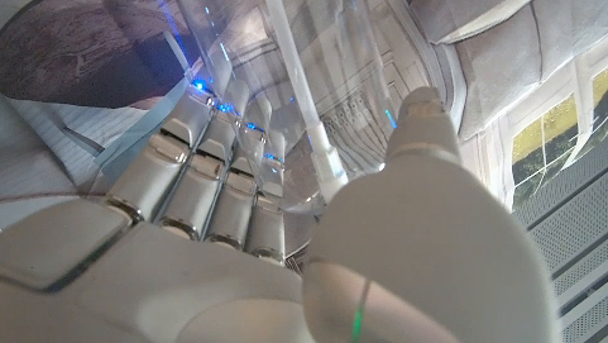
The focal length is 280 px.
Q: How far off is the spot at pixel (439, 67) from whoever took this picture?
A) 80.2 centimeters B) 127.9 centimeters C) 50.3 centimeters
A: C
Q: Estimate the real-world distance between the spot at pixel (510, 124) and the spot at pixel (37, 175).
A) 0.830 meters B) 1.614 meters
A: A
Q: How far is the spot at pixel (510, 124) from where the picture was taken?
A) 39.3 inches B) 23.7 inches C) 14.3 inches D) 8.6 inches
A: B
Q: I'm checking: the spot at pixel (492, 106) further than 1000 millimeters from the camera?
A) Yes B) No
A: B
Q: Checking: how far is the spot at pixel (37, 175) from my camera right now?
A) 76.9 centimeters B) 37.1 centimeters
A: B
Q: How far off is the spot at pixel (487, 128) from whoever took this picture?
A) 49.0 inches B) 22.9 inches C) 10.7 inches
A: B
